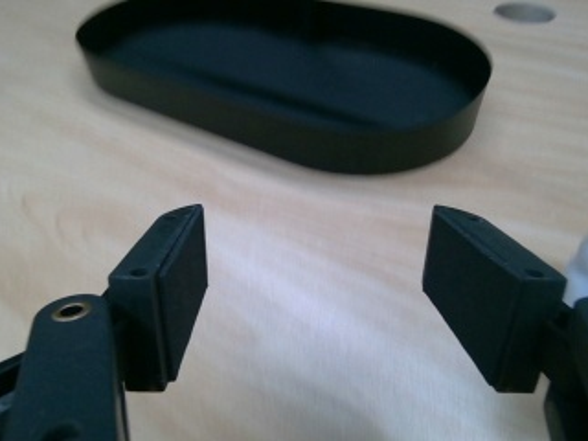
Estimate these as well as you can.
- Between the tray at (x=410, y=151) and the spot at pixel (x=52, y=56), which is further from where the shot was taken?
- the spot at pixel (x=52, y=56)
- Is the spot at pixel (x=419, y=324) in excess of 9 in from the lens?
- nope
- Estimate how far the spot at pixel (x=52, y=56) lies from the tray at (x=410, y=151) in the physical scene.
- 12.3 in
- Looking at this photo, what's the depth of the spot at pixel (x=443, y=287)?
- 3.7 in
